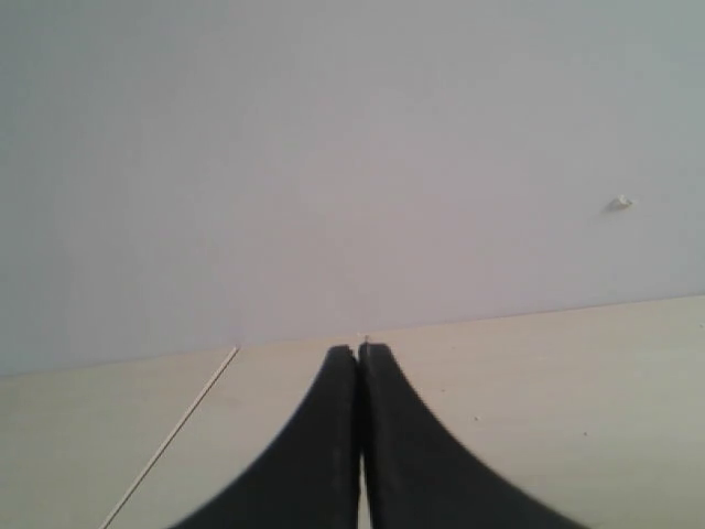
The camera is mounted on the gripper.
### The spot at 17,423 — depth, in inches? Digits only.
28.0

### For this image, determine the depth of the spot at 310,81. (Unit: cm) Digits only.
60.8

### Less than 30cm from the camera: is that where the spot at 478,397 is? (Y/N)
N

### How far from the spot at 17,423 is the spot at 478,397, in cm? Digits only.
59.0

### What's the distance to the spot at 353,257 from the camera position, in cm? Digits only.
68.8

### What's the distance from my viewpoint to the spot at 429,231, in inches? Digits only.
26.0

